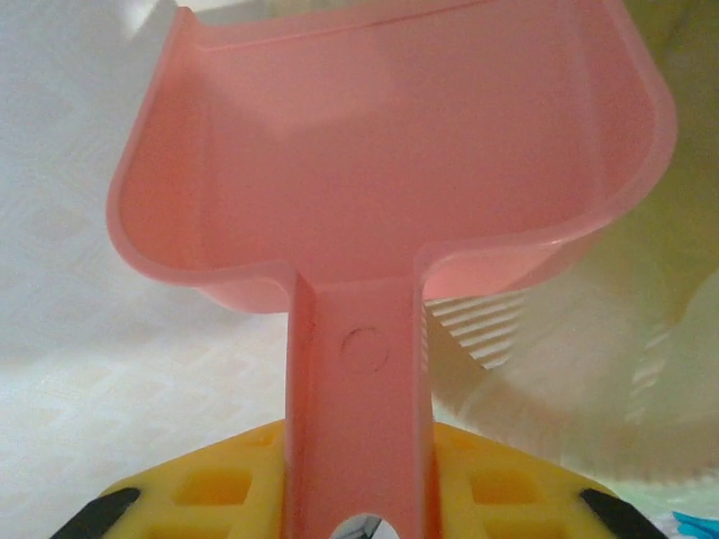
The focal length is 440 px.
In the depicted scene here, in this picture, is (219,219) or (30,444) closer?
(219,219)

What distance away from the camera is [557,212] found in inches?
4.78

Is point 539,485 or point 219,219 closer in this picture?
point 539,485

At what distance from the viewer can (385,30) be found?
160 millimetres

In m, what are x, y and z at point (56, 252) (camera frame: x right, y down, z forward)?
(-0.170, -0.012, 0.246)

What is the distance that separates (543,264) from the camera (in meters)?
0.088

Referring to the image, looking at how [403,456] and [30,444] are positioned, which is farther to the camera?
[30,444]

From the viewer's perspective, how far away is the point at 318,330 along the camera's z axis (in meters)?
0.089

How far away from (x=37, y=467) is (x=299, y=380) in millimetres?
384

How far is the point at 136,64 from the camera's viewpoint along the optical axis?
0.684 ft

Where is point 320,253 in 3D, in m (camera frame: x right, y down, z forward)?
(-0.012, -0.006, 0.135)

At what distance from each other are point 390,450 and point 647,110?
8.7 cm

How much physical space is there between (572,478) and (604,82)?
0.326 ft

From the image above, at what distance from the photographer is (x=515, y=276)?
0.094 m

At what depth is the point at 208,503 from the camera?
7.0 cm

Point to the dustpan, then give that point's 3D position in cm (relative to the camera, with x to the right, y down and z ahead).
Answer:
(382, 168), at (0.8, -3.4, 14.4)

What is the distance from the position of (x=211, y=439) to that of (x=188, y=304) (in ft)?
0.623

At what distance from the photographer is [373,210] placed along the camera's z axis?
0.140 metres
